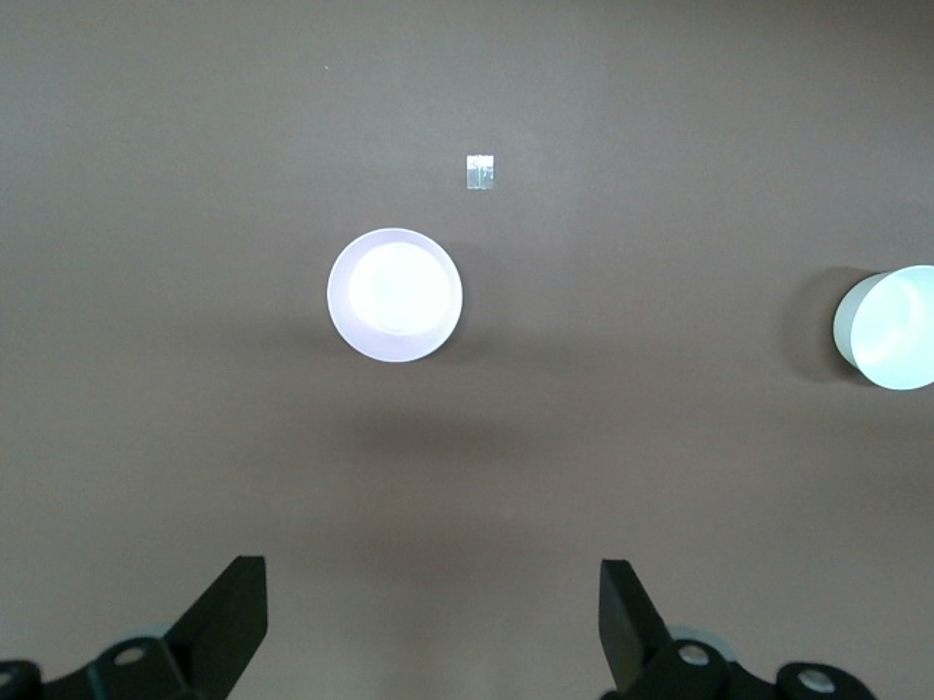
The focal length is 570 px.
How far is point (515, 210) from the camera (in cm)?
53.5
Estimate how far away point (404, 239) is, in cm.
53.3
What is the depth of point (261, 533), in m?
0.600
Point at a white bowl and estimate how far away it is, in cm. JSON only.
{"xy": [890, 328], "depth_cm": 55.3}
